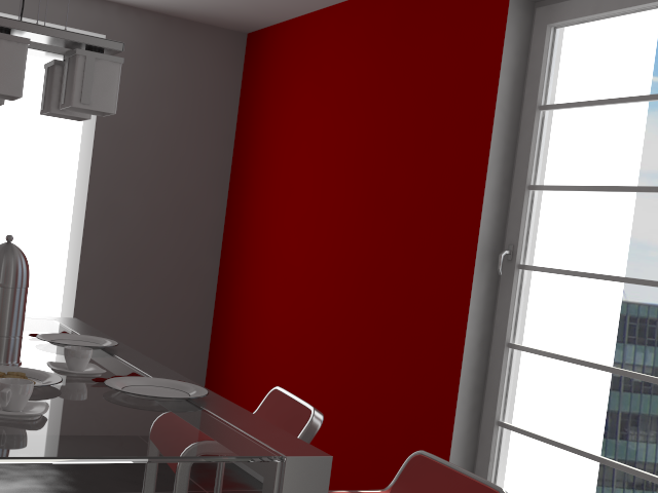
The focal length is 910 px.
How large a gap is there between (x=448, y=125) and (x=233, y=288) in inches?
84.6

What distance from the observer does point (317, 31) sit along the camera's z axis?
4981 mm

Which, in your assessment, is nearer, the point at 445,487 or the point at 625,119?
the point at 445,487

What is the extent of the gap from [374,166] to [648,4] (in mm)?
1515

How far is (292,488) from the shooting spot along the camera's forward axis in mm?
1494

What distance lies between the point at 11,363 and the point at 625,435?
6.73 feet

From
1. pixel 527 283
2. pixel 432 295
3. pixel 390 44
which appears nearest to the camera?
pixel 527 283

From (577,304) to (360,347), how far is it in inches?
49.0

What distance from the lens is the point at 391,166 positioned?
4.22 m

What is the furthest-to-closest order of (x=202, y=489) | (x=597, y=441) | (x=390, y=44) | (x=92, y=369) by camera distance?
(x=202, y=489)
(x=390, y=44)
(x=597, y=441)
(x=92, y=369)

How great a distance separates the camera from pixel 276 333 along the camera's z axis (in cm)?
503

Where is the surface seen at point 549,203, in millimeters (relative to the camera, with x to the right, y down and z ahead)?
(831, -160, 3499)

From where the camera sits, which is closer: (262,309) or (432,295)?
(432,295)

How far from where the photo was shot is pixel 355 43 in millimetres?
4617

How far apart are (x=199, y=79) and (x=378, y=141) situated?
1.76 m

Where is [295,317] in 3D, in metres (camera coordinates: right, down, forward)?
(-0.18, 0.38, 4.86)

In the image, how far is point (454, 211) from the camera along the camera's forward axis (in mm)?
3782

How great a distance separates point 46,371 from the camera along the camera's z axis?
1961 millimetres

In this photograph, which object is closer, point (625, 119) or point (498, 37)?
point (625, 119)

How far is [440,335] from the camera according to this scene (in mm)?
3777

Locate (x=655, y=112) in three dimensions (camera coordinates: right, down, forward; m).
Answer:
(1.09, -0.45, 3.12)

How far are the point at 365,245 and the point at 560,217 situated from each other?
1.13m

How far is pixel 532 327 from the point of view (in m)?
3.51
